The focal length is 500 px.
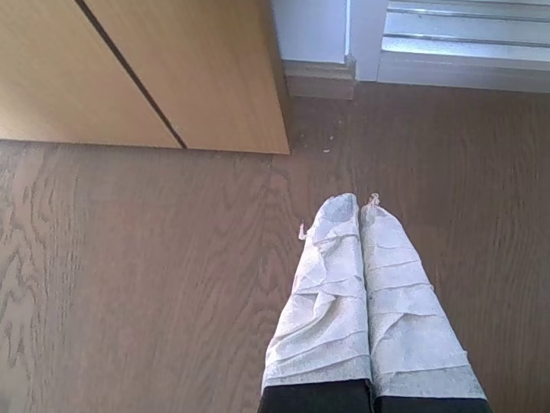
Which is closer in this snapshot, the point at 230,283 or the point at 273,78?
the point at 273,78

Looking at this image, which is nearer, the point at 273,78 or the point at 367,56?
the point at 273,78

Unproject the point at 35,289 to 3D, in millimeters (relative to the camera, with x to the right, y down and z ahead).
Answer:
(-336, 117, 714)

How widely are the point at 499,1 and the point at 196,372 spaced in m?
0.670

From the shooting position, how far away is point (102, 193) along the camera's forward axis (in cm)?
74.4

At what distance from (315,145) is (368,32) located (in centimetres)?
17.5

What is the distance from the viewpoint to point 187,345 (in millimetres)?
670

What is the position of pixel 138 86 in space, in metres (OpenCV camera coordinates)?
(-0.150, -0.132, 0.571)

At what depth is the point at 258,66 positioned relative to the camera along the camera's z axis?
504 mm

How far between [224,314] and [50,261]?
0.264 meters

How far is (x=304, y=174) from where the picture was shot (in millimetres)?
730

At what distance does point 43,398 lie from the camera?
669mm

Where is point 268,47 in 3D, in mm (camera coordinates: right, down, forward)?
(-5, -149, 478)

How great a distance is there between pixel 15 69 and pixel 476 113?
60.7 centimetres

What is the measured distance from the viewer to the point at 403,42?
2.298 feet

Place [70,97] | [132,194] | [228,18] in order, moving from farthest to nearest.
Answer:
[132,194] > [70,97] > [228,18]

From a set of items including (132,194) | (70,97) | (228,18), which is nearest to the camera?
(228,18)

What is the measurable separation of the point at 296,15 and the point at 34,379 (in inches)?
23.16

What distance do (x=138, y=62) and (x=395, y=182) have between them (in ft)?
1.261

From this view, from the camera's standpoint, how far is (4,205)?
29.69 inches

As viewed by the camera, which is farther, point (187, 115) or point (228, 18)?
point (187, 115)

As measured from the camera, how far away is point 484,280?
662mm

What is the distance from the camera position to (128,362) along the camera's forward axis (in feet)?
2.201
